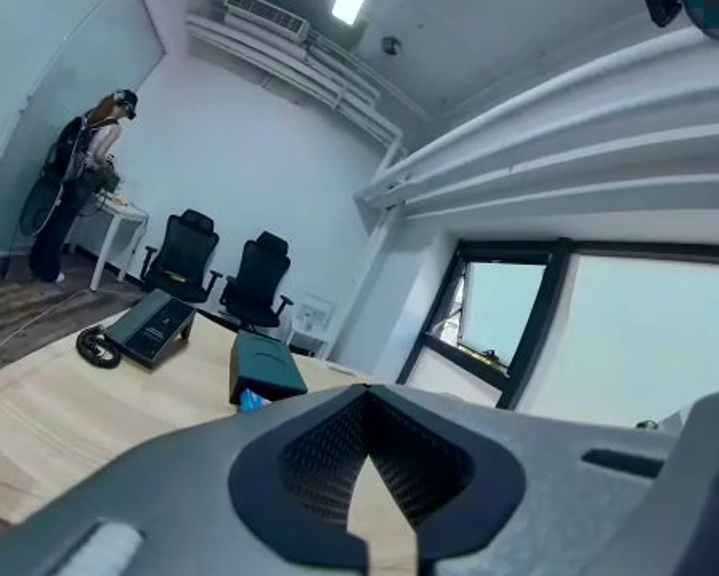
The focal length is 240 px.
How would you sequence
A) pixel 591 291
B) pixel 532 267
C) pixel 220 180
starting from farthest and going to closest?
pixel 220 180 → pixel 532 267 → pixel 591 291

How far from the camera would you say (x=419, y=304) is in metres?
1.968

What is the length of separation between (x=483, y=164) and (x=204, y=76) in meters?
3.099

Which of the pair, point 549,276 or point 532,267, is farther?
point 532,267

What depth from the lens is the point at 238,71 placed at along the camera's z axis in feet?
6.724

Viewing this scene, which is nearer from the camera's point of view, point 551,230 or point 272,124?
point 551,230

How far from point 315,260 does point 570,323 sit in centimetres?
240.5

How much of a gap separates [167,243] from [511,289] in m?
2.926

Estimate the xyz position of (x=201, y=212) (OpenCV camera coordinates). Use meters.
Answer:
(-1.651, -0.758, 2.211)

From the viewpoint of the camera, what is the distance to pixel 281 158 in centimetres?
241.9

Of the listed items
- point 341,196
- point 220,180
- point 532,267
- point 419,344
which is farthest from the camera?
point 341,196

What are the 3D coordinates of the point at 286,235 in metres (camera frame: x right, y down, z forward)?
(-0.806, -0.576, 2.573)

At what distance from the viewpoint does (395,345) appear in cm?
195.2

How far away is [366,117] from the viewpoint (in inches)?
91.88

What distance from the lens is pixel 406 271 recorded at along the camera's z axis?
6.971 ft

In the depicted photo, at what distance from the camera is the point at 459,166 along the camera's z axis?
4.460ft

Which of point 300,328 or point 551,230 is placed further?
point 300,328

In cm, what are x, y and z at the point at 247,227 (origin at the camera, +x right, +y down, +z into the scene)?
(-119.1, -63.5, 241.1)

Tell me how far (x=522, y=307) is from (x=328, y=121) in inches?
111.96

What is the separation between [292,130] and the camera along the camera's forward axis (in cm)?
241.2

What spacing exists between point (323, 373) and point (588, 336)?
51.51 inches

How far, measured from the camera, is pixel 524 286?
1537 millimetres

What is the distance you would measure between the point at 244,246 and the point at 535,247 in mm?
2511
